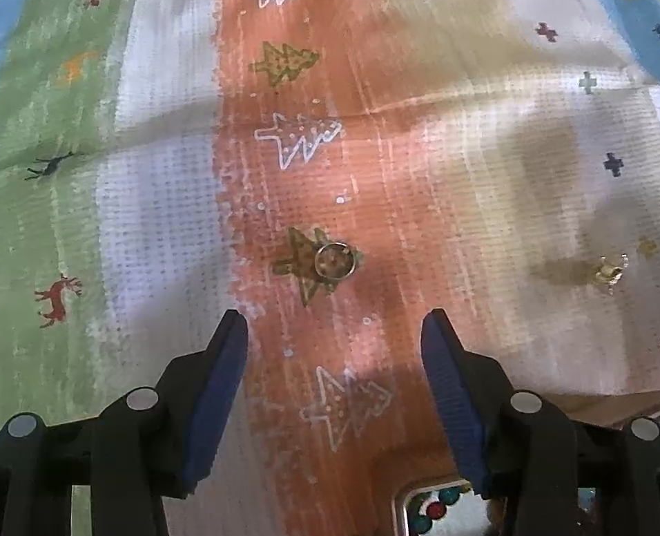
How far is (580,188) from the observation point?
211 millimetres

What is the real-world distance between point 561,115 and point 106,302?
27.6 cm

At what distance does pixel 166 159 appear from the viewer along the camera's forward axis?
19.6cm

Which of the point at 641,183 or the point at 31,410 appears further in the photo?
the point at 641,183

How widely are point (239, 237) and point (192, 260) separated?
0.025m

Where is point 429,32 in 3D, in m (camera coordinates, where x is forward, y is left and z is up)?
(0.234, -0.064, 0.148)

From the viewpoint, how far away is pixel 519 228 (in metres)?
0.207

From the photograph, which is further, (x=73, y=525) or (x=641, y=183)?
(x=641, y=183)

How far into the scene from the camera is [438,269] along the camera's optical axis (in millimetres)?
202

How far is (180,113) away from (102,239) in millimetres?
84

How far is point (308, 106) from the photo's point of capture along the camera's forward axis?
217mm

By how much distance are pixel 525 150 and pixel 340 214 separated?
0.114 m

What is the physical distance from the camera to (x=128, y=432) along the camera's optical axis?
0.233 feet

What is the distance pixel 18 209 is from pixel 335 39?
0.713 feet

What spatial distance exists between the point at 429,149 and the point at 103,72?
0.209 meters

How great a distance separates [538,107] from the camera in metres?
0.219

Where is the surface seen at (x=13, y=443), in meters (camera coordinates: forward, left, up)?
(0.062, 0.063, -0.038)

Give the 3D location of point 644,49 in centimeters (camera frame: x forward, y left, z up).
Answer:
(23.9, -25.8, 16.8)

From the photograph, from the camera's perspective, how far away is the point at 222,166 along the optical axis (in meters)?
0.200

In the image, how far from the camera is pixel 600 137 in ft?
0.717
